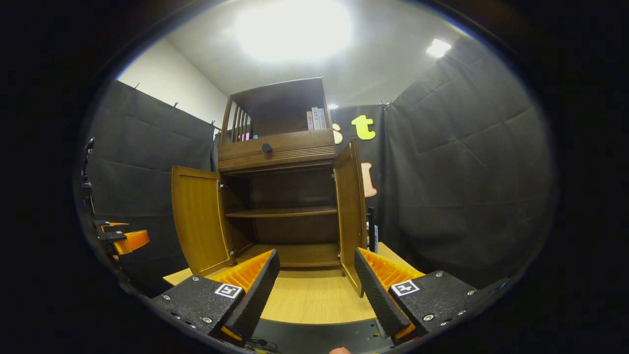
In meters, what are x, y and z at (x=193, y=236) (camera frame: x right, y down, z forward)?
(-0.461, 0.238, 0.427)

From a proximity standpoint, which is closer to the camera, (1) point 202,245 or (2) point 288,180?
(1) point 202,245

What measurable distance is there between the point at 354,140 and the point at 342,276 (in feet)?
2.132

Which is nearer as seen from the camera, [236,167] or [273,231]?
[236,167]

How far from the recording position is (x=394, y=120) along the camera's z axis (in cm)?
115.6

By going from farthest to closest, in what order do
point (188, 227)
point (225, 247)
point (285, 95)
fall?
point (285, 95), point (225, 247), point (188, 227)

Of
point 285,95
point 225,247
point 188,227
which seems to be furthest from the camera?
point 285,95

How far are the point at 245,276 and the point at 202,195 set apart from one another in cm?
59.1

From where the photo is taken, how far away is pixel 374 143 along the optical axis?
4.338 feet

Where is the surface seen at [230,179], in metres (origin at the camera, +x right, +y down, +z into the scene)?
(-0.441, -0.009, 0.731)

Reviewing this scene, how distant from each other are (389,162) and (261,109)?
3.643 feet

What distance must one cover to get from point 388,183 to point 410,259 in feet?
2.305

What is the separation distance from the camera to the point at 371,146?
4.340 feet

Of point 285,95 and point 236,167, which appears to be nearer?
point 236,167

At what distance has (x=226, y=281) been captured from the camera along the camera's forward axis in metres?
0.076

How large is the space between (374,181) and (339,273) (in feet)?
2.953

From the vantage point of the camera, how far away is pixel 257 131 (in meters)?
1.050

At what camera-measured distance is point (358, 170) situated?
34.5cm

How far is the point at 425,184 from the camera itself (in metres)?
0.806

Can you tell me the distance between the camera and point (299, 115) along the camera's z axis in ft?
3.341

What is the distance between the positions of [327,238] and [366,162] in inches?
31.36

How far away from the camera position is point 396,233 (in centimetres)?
100.2

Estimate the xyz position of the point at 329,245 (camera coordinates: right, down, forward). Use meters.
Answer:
(0.088, 0.438, 0.871)
